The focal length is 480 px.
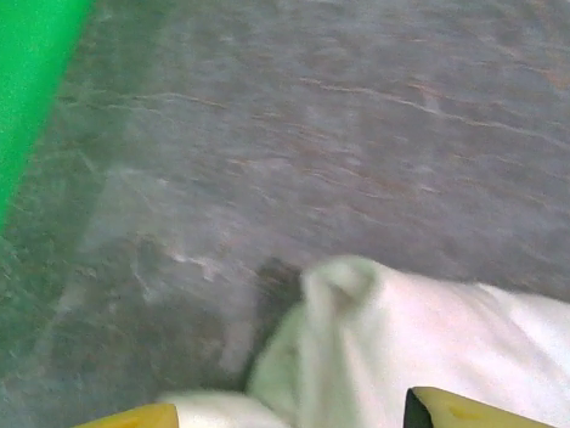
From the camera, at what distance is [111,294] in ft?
0.604

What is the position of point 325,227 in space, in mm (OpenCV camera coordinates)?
(18, 6, 216)

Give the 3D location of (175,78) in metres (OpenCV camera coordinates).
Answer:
(-0.045, -0.056, 0.201)

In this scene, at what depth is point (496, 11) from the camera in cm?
26.0

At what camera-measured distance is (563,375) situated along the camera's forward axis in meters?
0.209

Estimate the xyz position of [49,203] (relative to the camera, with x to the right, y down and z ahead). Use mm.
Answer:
(-89, -4, 180)

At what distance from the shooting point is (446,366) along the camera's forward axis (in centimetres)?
17.3

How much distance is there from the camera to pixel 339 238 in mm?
218

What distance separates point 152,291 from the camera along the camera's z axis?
18.9cm

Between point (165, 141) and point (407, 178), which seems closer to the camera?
point (165, 141)

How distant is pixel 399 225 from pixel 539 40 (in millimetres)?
140

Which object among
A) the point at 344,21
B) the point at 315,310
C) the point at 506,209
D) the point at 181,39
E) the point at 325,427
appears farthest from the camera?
the point at 506,209

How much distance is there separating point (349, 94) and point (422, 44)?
5.1 cm

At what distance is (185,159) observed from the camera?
7.82 inches

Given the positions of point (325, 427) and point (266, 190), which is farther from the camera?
point (266, 190)

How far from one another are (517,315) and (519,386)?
0.120ft

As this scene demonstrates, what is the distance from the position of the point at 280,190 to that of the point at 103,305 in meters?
0.087

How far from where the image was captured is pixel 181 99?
0.201 meters

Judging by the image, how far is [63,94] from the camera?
0.186 meters

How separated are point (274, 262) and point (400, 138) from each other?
0.088 metres

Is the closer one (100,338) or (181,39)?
(100,338)

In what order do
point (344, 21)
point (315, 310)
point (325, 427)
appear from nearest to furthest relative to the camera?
1. point (325, 427)
2. point (315, 310)
3. point (344, 21)

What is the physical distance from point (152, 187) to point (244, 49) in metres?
0.073
